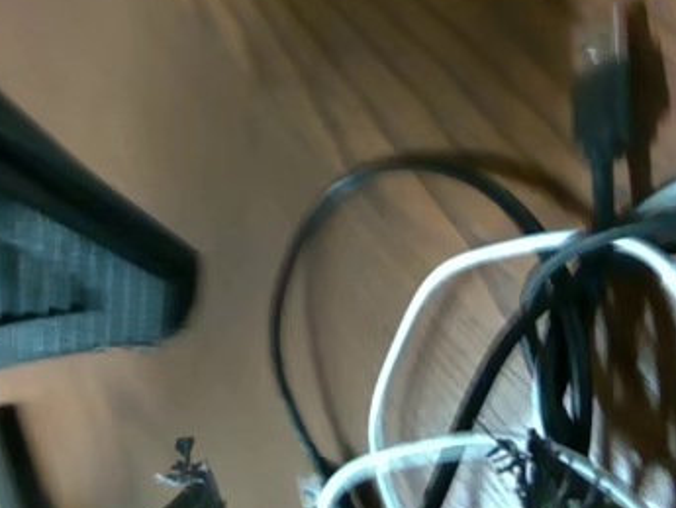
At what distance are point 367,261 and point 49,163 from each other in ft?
0.342

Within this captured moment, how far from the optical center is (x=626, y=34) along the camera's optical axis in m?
0.147

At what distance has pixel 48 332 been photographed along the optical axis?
135mm

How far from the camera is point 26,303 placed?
0.132 m

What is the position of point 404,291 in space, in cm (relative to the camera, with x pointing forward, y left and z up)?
(20.0, -2.1, -1.2)

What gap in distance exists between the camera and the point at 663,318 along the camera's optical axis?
13.9 centimetres

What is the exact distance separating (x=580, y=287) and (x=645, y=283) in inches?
0.58

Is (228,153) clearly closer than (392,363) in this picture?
No

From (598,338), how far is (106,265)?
11.3 cm

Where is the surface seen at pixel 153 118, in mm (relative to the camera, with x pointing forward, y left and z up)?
(330, 93, 68)

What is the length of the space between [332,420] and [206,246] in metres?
0.107

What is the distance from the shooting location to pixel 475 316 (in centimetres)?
17.9

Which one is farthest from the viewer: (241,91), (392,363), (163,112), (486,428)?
(163,112)

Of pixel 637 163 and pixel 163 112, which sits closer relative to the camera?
pixel 637 163

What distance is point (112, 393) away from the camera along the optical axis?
379 mm

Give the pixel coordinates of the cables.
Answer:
(598, 273)

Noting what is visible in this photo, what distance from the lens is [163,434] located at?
0.331m

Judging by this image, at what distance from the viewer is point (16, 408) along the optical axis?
0.536m
